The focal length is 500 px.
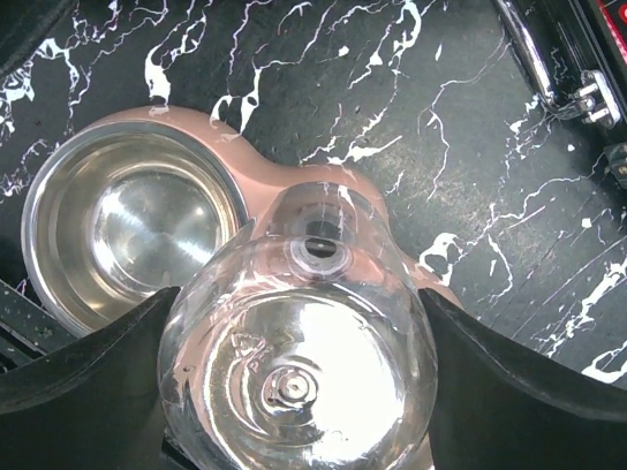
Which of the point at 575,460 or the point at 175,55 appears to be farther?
the point at 175,55

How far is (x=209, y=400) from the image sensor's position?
0.369 feet

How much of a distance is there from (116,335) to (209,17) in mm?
268

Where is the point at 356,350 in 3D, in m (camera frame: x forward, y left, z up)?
(0.111, -0.010, -0.026)

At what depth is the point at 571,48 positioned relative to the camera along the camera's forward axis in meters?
0.286

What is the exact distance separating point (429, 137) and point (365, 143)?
4.0 centimetres

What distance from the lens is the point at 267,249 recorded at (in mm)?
127

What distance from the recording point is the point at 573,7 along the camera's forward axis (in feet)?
0.881

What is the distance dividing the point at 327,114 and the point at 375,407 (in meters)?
0.237

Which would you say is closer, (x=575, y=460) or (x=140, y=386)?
(x=575, y=460)

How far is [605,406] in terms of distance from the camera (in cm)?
6.5

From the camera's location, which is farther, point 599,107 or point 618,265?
point 618,265

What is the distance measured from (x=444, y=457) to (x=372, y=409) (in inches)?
0.89

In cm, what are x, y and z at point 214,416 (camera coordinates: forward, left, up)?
(11.3, 2.2, -4.1)

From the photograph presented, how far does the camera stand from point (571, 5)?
0.269m

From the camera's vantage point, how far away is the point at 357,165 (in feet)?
1.053

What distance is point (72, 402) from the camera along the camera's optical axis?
0.251 feet

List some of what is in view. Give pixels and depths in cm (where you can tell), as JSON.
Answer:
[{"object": "pink double bowl", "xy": [270, 172], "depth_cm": 29.1}, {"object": "clear bottle", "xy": [299, 391]}]
